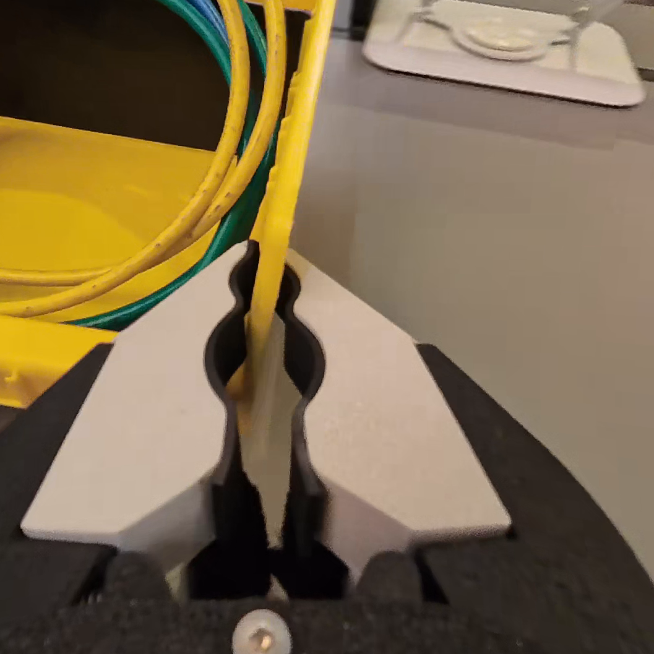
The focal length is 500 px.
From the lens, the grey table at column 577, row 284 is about 29 cm away.
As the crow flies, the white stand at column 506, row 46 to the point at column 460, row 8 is 9 cm.
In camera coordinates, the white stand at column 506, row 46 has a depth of 44 cm.
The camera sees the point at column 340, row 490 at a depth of 7 cm.
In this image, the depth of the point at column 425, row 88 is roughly 40 cm.
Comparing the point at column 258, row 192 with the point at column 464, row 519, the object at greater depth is the point at column 258, row 192.
